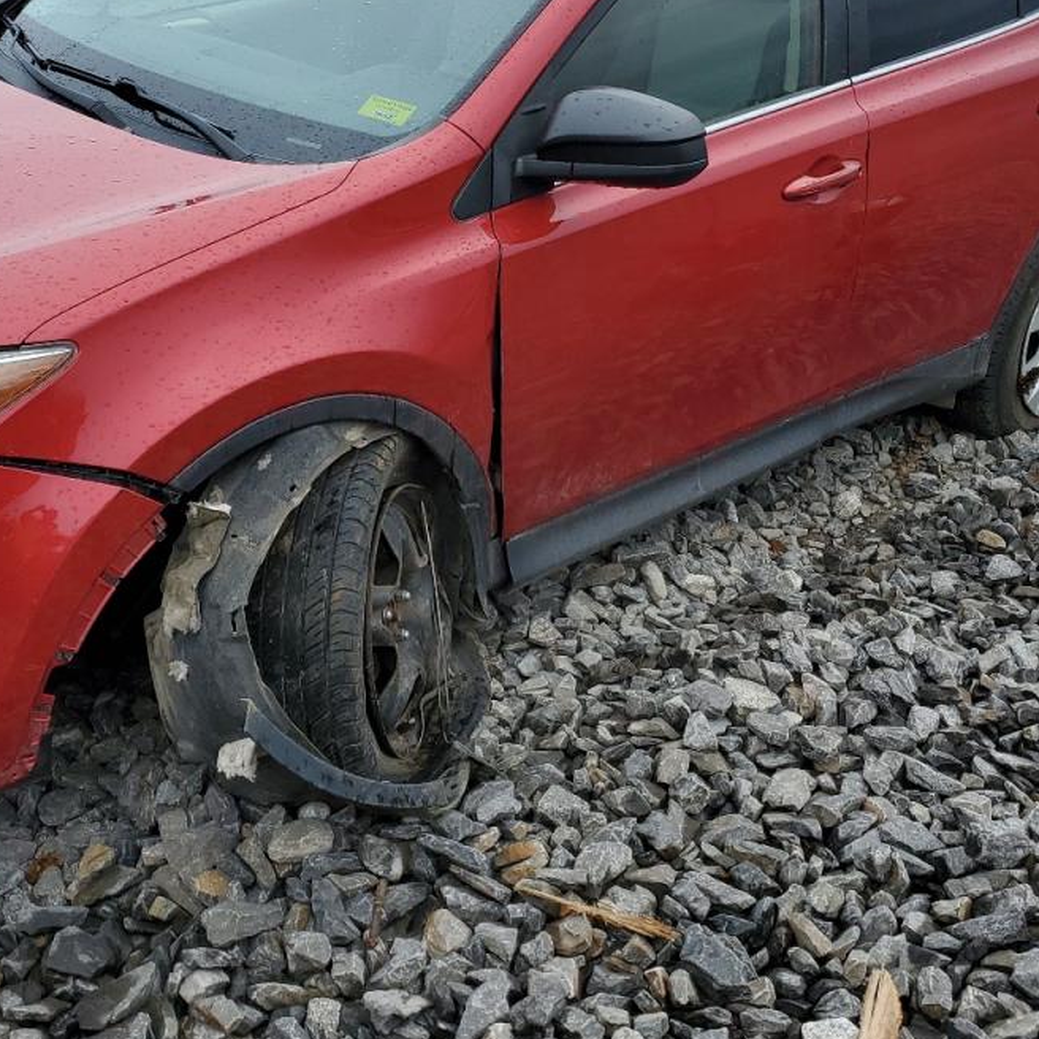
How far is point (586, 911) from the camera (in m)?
2.578
